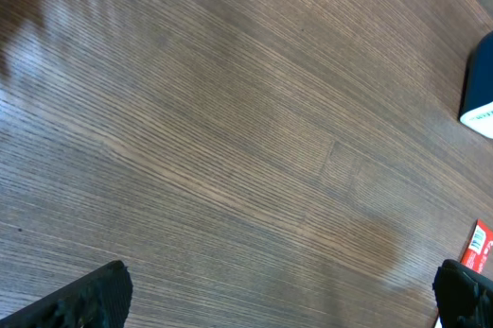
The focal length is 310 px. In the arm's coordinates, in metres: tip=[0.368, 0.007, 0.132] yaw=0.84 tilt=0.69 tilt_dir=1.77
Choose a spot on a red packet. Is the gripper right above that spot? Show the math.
Red packet: at (478, 249)
Spot straight below the gripper: (195, 228)
Gap right in the picture ≈ 0.346 m
Gap up in the picture ≈ -0.039 m
Picture right, in the arm's axes = (cos(yaw), sin(yaw)) = (cos(0.84), sin(0.84)) = (0.667, 0.745)
Picture up, in the arm's axes = (-sin(yaw), cos(yaw)) = (-0.745, 0.667)
Move = gap right × picture right + gap up × picture up = 0.346 × (0.667, 0.745) + (-0.039) × (-0.745, 0.667) = (0.260, 0.232) m
Goal = tip + move = (0.368, 0.007) + (0.260, 0.232) = (0.628, 0.239) m
Distance to move = √(0.260² + 0.232²) = 0.348 m
Lined up (within 0.02 m)? 0.348 ≥ 0.02, so no
